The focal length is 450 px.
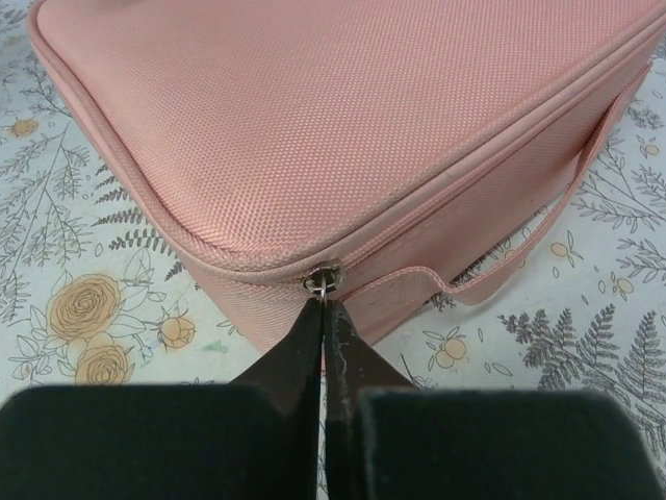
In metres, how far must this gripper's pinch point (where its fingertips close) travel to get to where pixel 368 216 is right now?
0.037

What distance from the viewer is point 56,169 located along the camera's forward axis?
0.297 metres

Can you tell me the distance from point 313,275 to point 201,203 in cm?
4.0

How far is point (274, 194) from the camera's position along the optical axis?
0.134 metres

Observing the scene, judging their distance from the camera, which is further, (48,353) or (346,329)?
(48,353)

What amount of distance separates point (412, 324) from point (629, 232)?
0.126 m

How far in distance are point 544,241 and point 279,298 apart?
160 millimetres

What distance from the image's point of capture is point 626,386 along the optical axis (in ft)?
0.637

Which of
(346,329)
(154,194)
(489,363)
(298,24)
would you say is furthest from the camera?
(489,363)

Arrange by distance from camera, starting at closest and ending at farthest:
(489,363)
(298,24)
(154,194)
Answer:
1. (154,194)
2. (298,24)
3. (489,363)

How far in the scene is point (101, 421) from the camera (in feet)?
0.104

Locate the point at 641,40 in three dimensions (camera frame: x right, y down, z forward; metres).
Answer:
(0.123, -0.083, 0.180)

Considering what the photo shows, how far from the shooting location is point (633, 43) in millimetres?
176

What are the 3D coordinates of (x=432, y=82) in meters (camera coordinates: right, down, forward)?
(0.034, -0.057, 0.155)

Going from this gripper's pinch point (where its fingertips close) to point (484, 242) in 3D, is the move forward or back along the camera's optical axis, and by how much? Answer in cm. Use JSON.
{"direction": "forward", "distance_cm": 6.1}

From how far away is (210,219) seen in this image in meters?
0.132

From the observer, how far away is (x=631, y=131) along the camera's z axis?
10.76 inches

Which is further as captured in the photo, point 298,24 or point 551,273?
point 551,273

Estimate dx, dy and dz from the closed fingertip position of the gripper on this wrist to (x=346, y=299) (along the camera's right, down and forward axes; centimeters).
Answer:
(0.7, -0.3, 0.5)

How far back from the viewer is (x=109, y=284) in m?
0.244

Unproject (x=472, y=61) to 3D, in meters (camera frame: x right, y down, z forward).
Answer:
(0.050, -0.067, 0.161)

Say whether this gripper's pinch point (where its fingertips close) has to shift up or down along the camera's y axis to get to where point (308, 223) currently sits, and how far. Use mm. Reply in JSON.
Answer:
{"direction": "up", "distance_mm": 28}

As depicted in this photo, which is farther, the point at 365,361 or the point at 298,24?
the point at 298,24

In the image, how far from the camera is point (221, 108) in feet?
0.500

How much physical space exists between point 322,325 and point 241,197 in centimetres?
4.5

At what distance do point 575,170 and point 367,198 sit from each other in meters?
0.156
